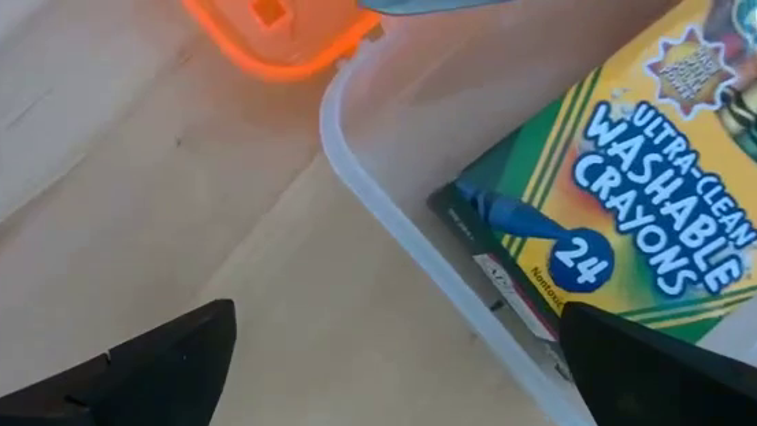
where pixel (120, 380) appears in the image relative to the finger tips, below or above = Below
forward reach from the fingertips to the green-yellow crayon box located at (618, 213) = 0.01 metres
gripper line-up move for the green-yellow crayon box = Right 0.05 metres; up 0.03 metres
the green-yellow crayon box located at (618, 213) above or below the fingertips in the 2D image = Above
